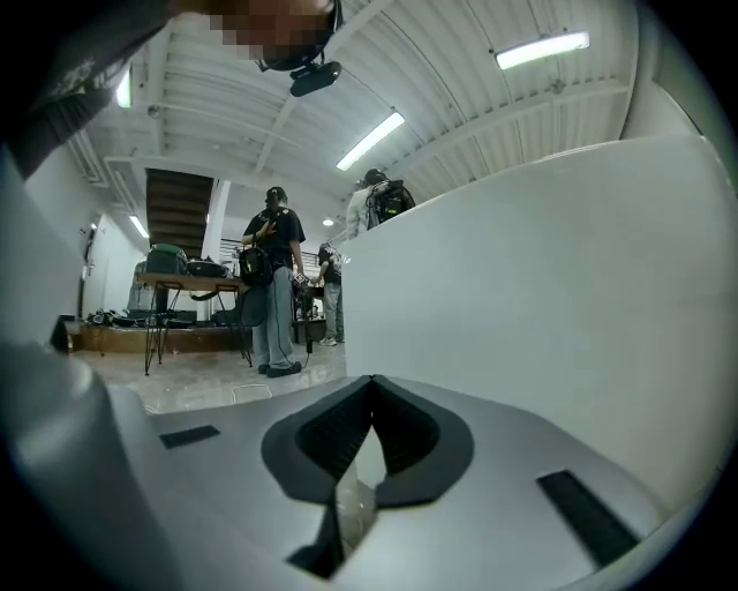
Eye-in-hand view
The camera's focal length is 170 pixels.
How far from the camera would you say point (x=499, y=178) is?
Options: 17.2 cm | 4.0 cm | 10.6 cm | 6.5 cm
17.2 cm
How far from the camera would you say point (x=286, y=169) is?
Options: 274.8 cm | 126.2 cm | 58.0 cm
274.8 cm
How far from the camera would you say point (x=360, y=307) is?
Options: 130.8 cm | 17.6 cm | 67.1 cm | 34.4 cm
34.4 cm
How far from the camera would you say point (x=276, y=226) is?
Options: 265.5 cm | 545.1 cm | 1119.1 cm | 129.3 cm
129.3 cm
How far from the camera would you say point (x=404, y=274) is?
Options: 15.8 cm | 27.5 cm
27.5 cm
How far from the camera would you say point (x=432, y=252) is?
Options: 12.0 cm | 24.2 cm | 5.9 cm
24.2 cm
